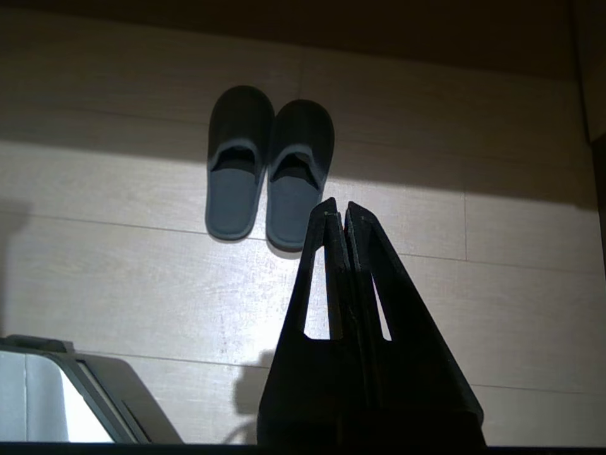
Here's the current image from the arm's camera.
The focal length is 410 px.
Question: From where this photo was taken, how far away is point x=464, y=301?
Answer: Roughly 657 mm.

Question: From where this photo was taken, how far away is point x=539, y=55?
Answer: Roughly 804 mm.

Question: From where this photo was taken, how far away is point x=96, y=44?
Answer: Roughly 741 mm.

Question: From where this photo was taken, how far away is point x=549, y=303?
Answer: Roughly 665 mm.

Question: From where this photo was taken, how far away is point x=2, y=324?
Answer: Roughly 599 mm.

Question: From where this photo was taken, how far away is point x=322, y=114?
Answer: Roughly 706 mm.

